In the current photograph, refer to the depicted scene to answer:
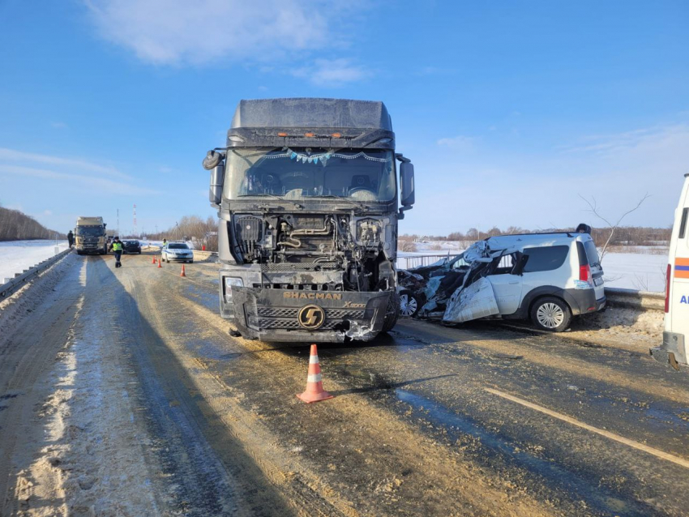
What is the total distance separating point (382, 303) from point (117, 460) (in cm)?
377

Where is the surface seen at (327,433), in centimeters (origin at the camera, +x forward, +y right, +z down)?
(405, -15, 161)

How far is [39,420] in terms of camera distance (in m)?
4.28

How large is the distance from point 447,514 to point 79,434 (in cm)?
324

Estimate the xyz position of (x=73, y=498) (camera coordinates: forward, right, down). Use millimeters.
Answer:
(2996, -1836, 1627)

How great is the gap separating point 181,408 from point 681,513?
4.26m

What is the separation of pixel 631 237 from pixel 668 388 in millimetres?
37112

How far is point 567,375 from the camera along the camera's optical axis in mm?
5812

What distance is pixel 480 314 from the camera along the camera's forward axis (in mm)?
9023

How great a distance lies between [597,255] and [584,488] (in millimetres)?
6961

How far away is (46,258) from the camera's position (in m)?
32.4

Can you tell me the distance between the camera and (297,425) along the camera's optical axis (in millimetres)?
4230

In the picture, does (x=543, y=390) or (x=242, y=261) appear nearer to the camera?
(x=543, y=390)

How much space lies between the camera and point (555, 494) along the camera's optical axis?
306 cm

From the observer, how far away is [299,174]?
7.12m

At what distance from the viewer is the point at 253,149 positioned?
23.4 feet

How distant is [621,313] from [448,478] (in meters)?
7.64

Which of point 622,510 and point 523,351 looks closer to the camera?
point 622,510

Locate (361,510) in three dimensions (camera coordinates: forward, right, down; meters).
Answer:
(2.87, 0.11, 1.64)

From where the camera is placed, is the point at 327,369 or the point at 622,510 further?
the point at 327,369

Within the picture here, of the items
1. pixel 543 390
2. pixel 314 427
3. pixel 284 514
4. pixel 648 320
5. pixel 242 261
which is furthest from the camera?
pixel 648 320

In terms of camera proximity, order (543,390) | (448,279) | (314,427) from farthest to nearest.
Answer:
(448,279) > (543,390) > (314,427)

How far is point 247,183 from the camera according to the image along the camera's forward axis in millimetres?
7031
